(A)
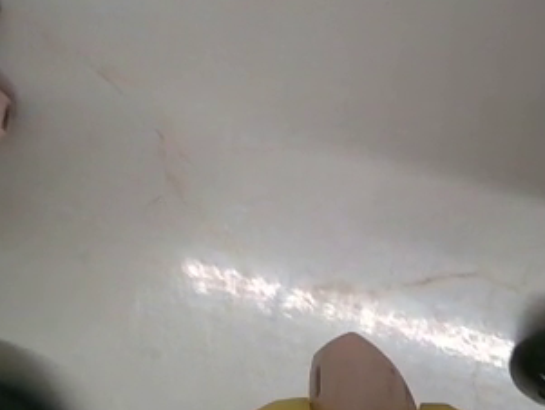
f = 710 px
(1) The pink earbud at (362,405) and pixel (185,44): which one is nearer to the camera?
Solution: The pink earbud at (362,405).
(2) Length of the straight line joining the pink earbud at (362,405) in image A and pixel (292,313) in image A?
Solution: Around 2.7 inches.
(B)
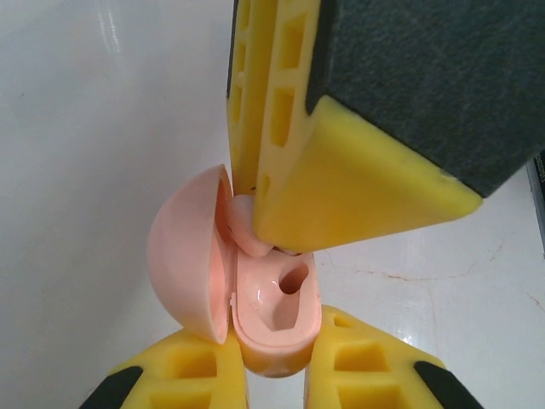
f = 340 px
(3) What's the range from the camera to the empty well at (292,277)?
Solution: Around 3.2 inches.
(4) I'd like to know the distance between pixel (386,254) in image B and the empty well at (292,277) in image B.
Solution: Around 7.2 inches.
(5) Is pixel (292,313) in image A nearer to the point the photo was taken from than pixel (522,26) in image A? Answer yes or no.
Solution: No.
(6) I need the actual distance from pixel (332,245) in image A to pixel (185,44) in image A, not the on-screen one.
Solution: Around 2.0 inches.
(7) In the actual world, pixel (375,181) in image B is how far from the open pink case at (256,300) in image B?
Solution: Around 1.6 inches.
